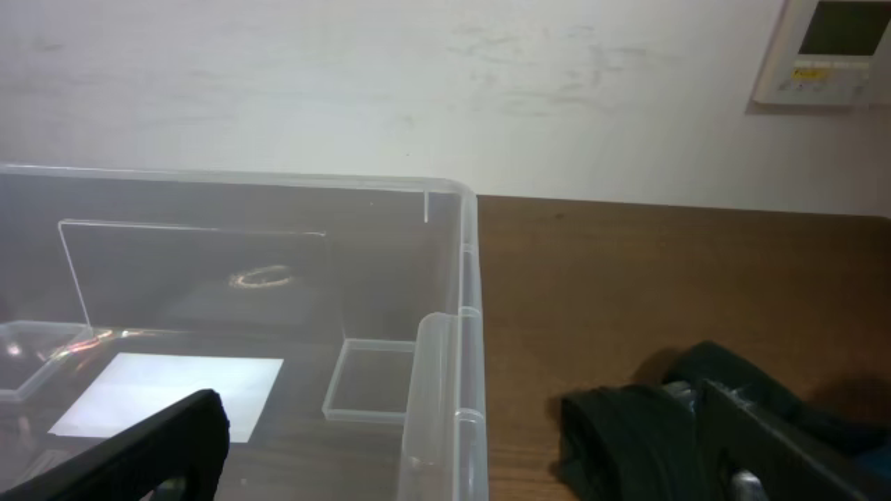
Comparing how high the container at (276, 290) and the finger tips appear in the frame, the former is higher.
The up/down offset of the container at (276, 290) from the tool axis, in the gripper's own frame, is 3.7 inches down.
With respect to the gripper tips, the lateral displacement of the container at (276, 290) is 4.8 inches left.
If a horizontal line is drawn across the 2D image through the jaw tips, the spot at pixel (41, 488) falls below it.
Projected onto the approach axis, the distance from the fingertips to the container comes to 8.5 inches.
